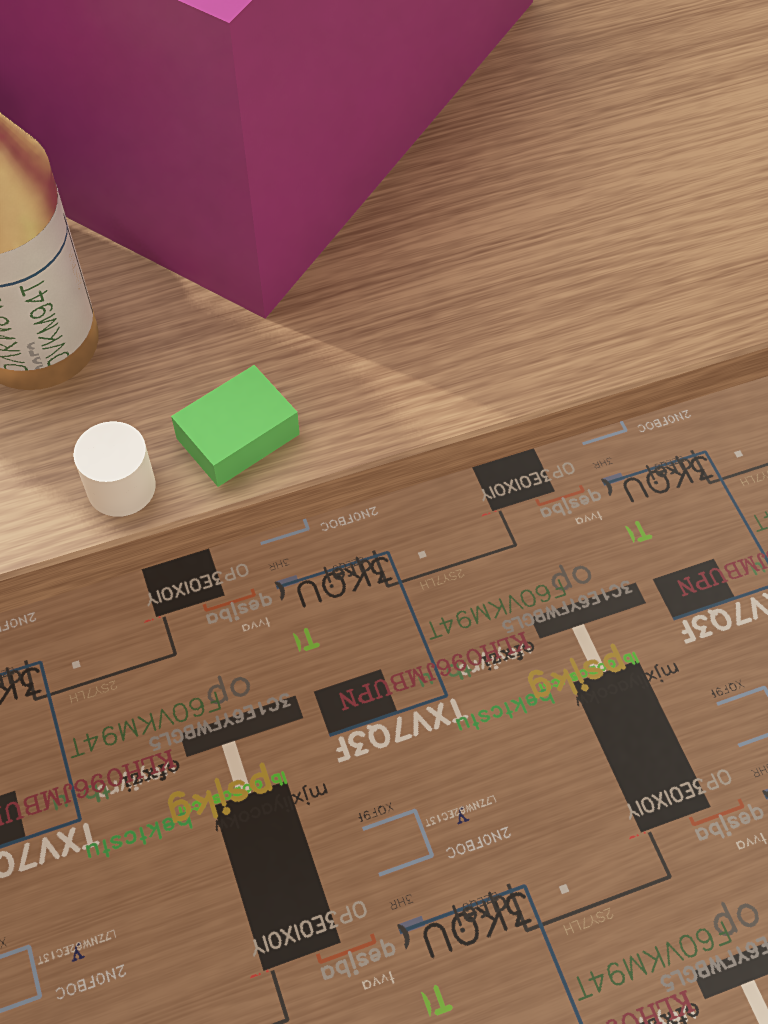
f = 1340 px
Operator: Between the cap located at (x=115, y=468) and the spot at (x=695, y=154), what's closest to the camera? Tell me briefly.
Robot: The cap located at (x=115, y=468), it seems.
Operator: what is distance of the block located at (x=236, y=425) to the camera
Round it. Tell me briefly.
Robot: Approximately 58cm.
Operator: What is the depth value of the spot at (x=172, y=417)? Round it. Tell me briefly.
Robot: The camera is 58cm from the spot at (x=172, y=417).
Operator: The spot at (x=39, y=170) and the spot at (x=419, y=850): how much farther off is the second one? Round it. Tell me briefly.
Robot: Something like 77cm.
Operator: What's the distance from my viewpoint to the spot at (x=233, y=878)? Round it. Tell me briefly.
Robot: Its depth is about 128cm.
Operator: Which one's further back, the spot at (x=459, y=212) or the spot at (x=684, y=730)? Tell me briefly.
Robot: Probably the spot at (x=684, y=730).
